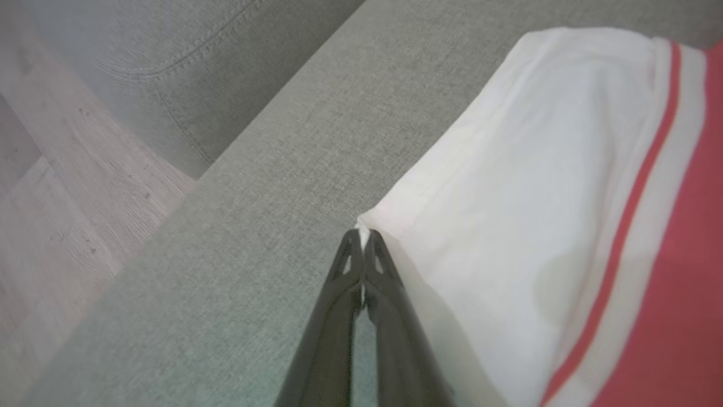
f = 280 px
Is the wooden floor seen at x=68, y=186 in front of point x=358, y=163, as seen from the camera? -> nope
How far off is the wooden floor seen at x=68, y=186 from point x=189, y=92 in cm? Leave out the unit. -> 64.7
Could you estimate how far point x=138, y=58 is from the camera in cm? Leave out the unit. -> 21.2
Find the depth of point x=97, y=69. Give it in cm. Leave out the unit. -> 22.4
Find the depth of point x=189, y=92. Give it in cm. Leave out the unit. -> 22.4
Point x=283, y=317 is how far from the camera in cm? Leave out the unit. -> 11.2
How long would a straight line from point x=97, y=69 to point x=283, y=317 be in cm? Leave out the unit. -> 28.0
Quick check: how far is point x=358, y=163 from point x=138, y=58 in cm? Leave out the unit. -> 22.3
